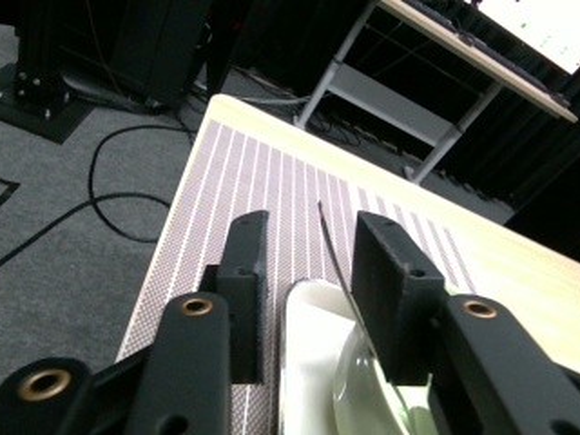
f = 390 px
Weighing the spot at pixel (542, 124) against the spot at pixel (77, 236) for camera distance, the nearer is the spot at pixel (77, 236).
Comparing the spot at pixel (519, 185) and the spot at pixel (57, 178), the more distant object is the spot at pixel (519, 185).
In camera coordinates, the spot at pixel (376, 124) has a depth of 2.48 m.
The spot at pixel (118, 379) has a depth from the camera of 0.06 m.
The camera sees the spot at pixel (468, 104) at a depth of 2.19 m.
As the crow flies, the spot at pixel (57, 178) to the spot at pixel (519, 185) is 2.69 m.
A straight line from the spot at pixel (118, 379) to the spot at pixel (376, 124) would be 2.56 m long.
